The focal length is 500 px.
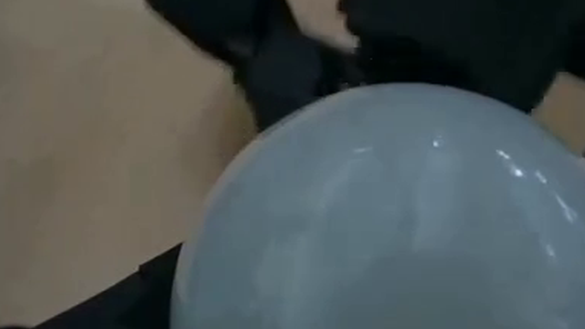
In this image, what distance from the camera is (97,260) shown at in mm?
209

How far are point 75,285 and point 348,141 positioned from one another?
0.174 meters

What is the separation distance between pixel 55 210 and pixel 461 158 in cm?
19.7

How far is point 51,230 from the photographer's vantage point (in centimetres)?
21.5

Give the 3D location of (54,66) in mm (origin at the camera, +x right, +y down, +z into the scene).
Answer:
(-114, -48, 247)

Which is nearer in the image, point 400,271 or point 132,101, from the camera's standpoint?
point 400,271

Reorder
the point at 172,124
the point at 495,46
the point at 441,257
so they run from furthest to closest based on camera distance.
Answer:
the point at 172,124
the point at 495,46
the point at 441,257

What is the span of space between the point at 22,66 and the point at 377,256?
0.790 ft

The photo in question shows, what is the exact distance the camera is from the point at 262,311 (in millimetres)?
62

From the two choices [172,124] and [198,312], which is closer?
[198,312]

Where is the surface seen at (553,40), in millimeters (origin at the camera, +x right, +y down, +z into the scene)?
(51, -24, 93)

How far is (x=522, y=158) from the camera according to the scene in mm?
64

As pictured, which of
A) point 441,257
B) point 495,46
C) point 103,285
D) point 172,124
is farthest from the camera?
point 172,124

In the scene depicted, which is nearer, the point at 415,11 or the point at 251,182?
the point at 251,182

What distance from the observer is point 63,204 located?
219 mm

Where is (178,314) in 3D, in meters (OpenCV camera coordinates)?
(-0.015, 0.019, 0.067)

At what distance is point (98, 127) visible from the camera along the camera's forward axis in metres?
0.233

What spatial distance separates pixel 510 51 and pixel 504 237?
0.168 ft

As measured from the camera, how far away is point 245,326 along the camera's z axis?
6.2 centimetres

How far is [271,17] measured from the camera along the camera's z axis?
0.522 ft

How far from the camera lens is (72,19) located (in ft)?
0.847

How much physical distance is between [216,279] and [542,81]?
0.074 meters

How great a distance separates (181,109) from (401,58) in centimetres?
14.6
